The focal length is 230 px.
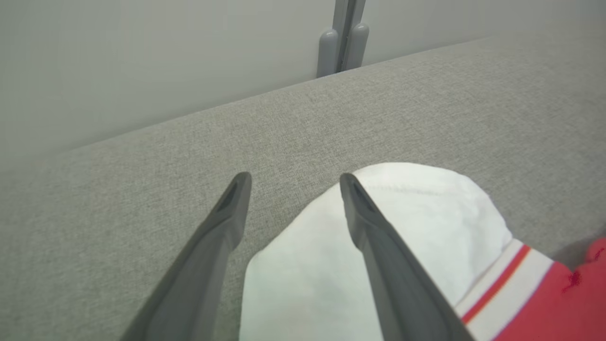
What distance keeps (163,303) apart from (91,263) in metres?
0.122

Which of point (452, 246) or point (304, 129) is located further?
point (304, 129)

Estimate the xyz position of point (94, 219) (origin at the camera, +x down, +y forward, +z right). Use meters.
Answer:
(0.037, 0.147, -0.137)

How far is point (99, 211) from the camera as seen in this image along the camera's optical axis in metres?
0.151

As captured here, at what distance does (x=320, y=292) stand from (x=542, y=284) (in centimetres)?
11.2

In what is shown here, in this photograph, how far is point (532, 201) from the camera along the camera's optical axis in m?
0.140

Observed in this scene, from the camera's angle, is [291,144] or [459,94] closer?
[291,144]

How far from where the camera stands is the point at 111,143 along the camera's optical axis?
19.1 centimetres

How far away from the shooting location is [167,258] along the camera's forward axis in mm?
131

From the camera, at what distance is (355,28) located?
469 millimetres

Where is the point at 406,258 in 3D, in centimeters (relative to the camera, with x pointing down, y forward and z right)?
(2.7, 6.5, 2.9)

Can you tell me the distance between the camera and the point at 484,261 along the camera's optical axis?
0.117 meters

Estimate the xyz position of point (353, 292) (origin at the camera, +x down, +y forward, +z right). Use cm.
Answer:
(6.4, 11.4, 2.5)

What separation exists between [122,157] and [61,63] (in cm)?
33.3

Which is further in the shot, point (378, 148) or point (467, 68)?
point (467, 68)

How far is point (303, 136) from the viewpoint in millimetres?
178

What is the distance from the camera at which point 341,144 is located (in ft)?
0.560

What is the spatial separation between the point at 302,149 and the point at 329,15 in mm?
370

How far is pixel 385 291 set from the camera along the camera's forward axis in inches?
2.40

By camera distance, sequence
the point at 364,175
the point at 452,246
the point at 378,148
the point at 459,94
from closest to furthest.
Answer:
1. the point at 452,246
2. the point at 364,175
3. the point at 378,148
4. the point at 459,94

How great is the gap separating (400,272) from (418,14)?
1.924 ft

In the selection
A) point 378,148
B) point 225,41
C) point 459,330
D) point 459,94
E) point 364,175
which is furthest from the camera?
point 225,41

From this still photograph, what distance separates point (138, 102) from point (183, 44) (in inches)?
6.07
